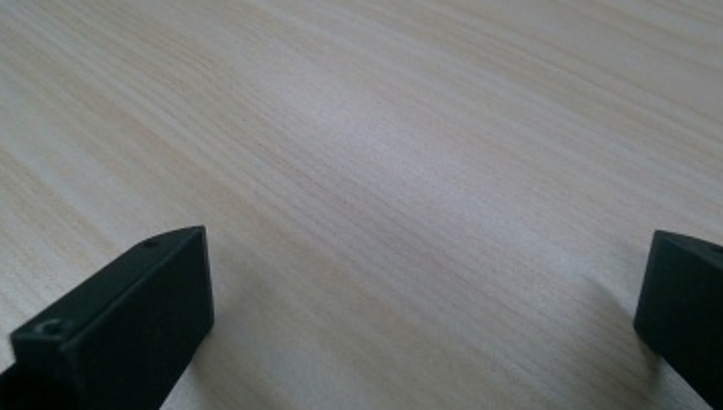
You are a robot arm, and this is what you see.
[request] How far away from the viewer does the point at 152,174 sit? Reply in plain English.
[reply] Estimated at 112 mm.
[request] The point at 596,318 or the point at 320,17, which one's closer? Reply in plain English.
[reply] Pretty sure it's the point at 596,318.
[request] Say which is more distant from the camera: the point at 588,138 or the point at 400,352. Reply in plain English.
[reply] It would be the point at 588,138.
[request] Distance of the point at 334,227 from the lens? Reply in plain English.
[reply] Roughly 104 mm from the viewpoint.
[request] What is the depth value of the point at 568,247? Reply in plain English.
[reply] The camera is 100 mm from the point at 568,247.
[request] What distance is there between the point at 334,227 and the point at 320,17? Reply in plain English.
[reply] Best guess: 74 mm.
